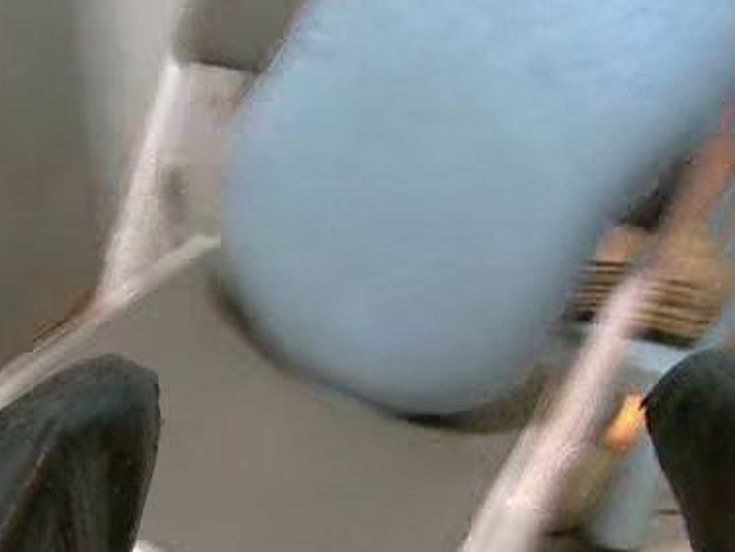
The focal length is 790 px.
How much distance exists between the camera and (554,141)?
0.487 metres

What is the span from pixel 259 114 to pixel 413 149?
12.9 centimetres

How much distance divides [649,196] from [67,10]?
63.1 centimetres

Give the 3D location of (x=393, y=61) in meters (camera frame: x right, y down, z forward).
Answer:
(0.017, -0.137, 0.525)

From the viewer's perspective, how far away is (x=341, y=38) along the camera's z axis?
0.545 meters

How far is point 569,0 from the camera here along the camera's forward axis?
0.472 m

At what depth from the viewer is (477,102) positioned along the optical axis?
0.502 metres

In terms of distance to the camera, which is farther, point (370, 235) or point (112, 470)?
point (370, 235)

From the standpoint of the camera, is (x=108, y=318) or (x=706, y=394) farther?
(x=108, y=318)

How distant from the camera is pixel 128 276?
28.51 inches

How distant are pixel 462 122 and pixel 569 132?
0.219 ft

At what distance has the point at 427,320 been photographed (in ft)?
1.804

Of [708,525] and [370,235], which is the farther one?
[370,235]

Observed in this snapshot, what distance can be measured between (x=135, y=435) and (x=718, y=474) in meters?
0.066

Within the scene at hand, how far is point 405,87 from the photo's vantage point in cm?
52.4

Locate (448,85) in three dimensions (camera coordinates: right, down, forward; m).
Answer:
(0.050, -0.118, 0.509)

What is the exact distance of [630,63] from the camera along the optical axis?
0.463 m

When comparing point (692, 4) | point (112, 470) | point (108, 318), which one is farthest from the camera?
point (108, 318)

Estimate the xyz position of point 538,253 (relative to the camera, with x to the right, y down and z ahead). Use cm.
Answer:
(10.9, -1.4, 51.2)

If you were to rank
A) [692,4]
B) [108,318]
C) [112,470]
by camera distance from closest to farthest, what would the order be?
1. [112,470]
2. [692,4]
3. [108,318]

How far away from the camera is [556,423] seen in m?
0.562

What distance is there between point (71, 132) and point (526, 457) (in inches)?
23.99

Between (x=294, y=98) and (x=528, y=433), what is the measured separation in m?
0.296
